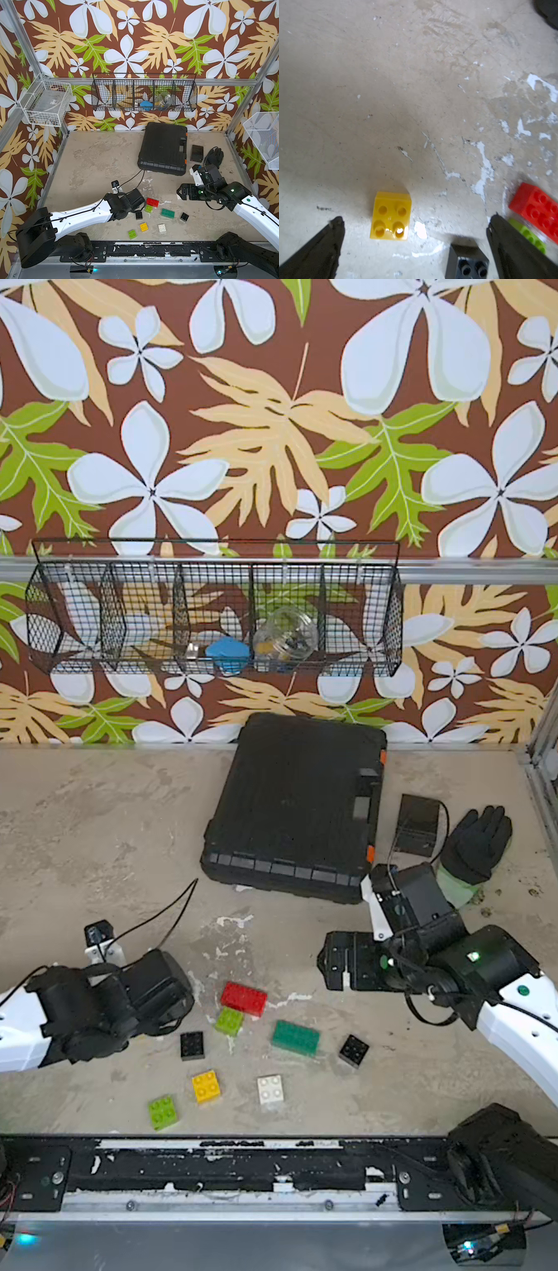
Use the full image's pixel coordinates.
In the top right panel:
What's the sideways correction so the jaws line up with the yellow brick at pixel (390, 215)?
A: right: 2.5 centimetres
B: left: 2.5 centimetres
B
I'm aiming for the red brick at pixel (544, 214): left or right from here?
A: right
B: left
A
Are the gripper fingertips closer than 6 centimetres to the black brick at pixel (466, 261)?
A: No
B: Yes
A
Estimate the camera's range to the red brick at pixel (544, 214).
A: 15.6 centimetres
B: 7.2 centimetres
A
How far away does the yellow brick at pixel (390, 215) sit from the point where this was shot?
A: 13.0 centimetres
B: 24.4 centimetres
A
